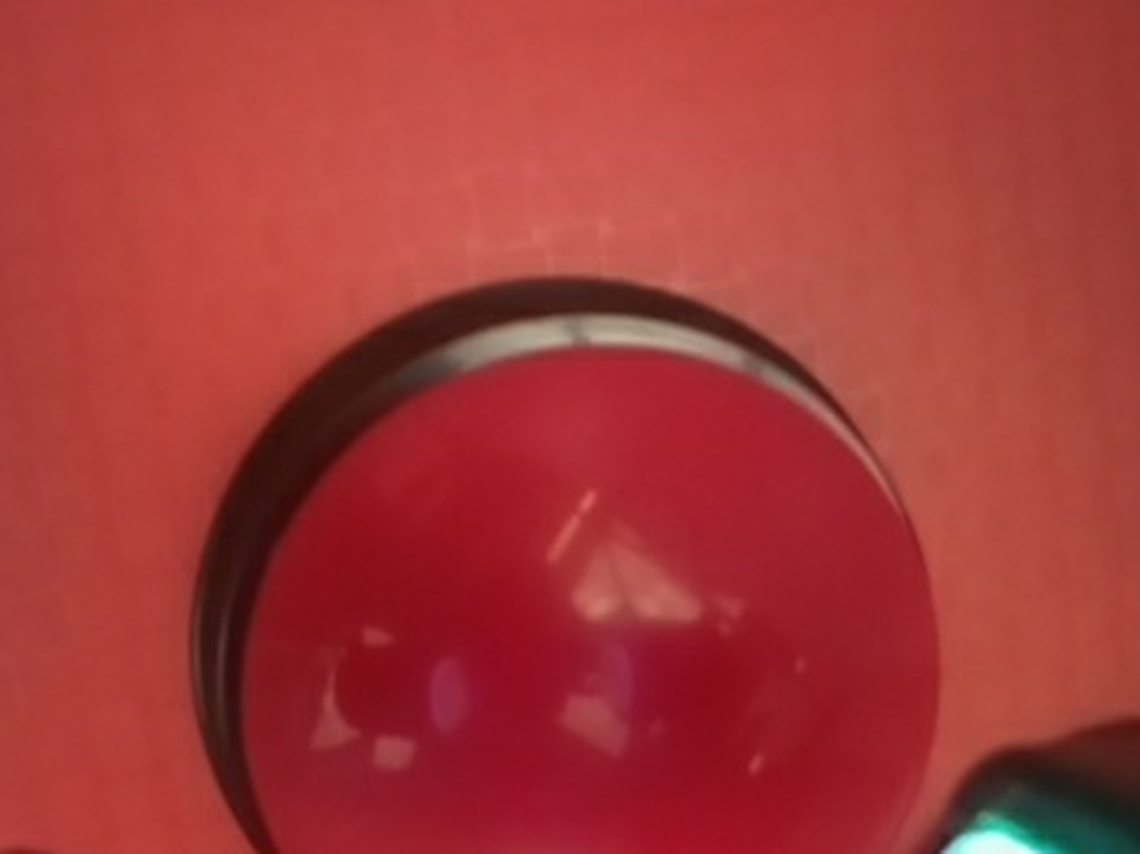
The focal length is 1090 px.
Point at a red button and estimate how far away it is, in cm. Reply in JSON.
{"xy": [579, 750], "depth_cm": 10.5}
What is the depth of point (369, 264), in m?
0.129
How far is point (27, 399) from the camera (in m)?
0.126
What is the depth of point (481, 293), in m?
0.131
